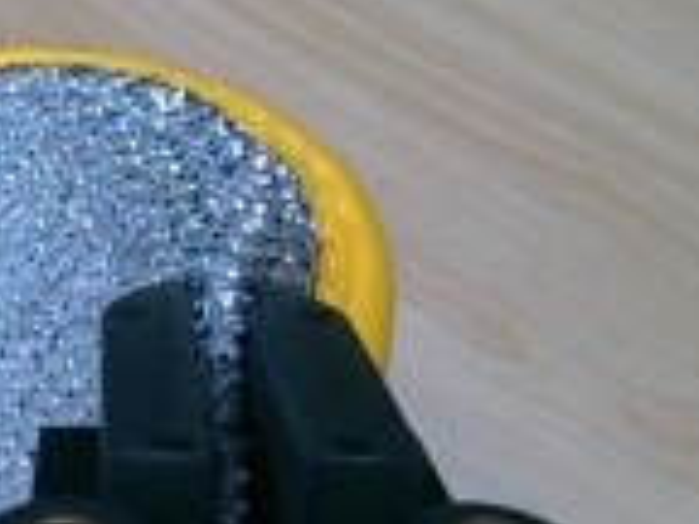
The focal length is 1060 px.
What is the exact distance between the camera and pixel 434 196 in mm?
313

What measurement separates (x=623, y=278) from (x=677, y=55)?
9.1cm

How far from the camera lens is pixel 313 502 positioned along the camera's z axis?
0.257 feet

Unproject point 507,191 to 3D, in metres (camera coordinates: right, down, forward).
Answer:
(0.043, -0.019, 0.317)

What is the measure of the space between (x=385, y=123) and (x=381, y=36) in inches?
1.44

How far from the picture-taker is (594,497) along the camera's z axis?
265 millimetres

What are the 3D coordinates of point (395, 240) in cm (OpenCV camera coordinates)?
(1.1, -0.6, 30.3)

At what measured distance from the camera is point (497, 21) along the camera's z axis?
35.9 cm

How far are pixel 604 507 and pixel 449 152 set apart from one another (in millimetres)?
113

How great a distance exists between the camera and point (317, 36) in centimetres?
34.6

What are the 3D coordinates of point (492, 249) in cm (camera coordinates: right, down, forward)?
(3.7, -0.3, 30.5)

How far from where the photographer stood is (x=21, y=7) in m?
0.341

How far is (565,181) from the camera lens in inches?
12.67

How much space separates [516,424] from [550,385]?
0.050 ft

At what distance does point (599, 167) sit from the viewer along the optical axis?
0.327 meters

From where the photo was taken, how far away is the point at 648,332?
0.295 metres
